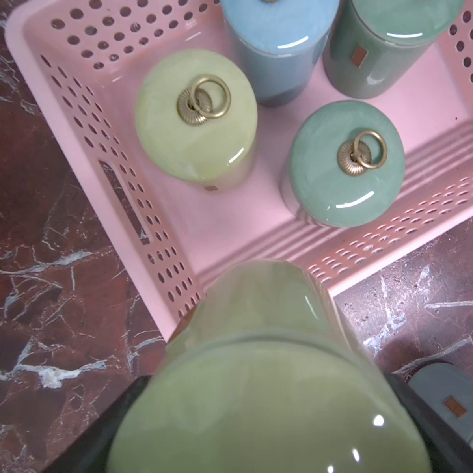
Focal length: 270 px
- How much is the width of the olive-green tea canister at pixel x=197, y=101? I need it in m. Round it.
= 0.08
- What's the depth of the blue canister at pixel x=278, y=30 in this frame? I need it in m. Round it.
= 0.17
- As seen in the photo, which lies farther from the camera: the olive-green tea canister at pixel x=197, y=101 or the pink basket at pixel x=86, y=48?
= pink basket
